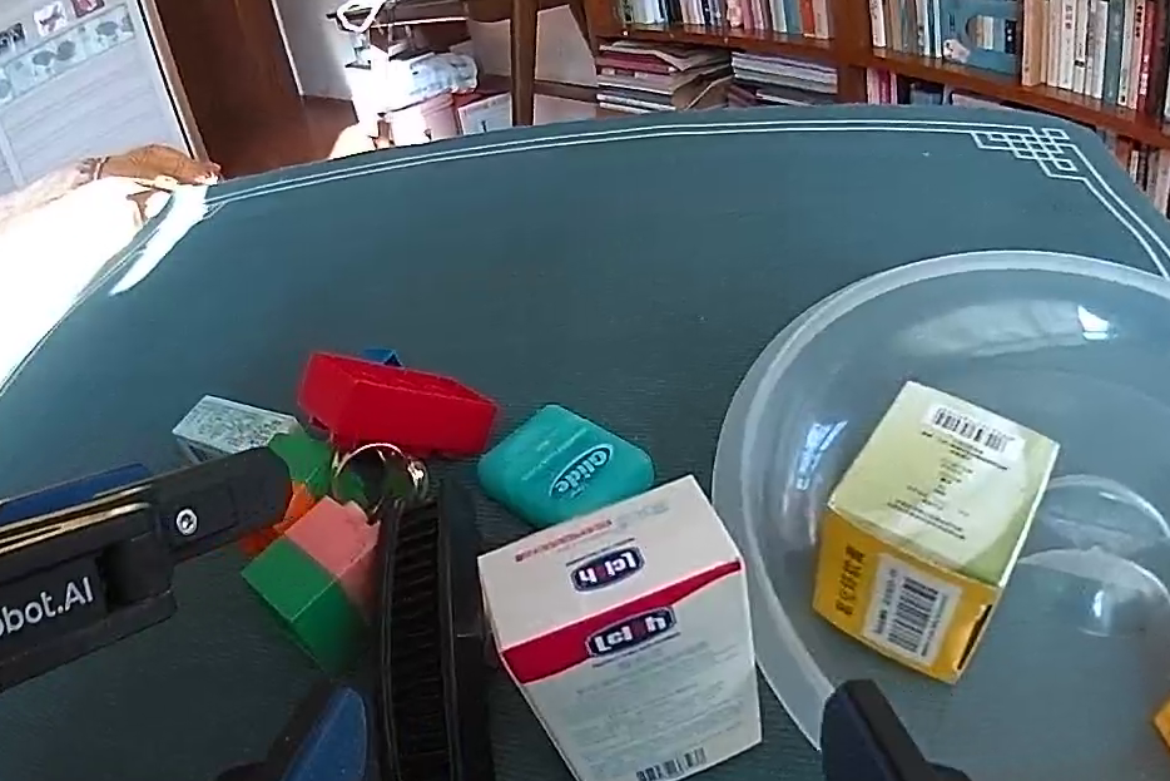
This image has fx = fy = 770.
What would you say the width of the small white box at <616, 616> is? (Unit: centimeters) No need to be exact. Approximately 4 cm.
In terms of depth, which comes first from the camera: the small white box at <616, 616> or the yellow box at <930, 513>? The small white box.
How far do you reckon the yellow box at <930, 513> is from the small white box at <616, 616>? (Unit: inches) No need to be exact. Approximately 3 in.
